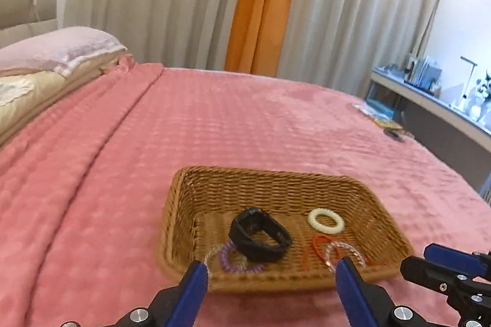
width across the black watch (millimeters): 66
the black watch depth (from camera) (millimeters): 292
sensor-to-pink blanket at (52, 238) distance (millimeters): 239
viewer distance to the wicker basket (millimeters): 350
